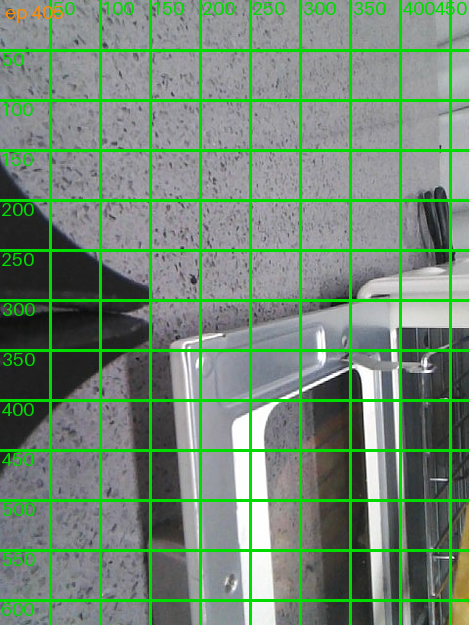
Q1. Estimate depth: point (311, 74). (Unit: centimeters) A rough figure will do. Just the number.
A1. 30

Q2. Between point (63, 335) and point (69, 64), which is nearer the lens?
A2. point (63, 335)

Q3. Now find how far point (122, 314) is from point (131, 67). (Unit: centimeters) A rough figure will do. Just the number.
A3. 12

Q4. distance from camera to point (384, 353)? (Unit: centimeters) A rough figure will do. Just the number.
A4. 27

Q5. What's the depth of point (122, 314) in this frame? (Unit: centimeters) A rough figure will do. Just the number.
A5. 10

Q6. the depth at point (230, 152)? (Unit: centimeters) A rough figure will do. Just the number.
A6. 23

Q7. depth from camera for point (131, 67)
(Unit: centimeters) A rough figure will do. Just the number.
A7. 18

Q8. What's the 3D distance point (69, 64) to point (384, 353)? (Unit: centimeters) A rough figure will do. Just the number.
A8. 20

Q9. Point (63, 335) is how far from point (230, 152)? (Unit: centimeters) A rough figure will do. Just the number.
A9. 17

